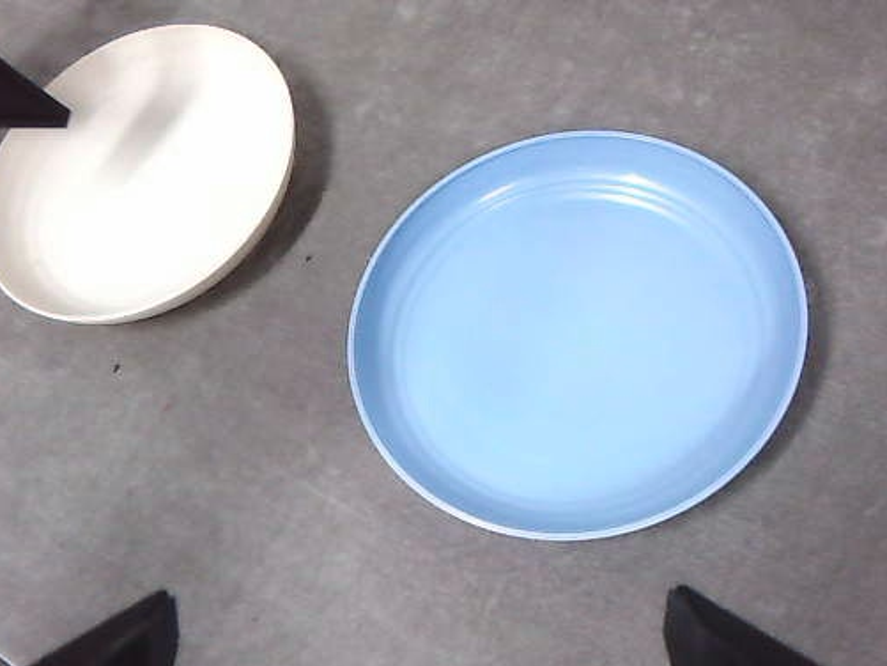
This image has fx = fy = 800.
(1) How much is the width of the blue plate located at column 578, row 328? In m, please.
Solution: Best guess: 0.199 m.
(2) Where along the depth axis is the blue plate located at column 578, row 328, counting from the camera? In m, please.
Solution: About 0.376 m from the camera.
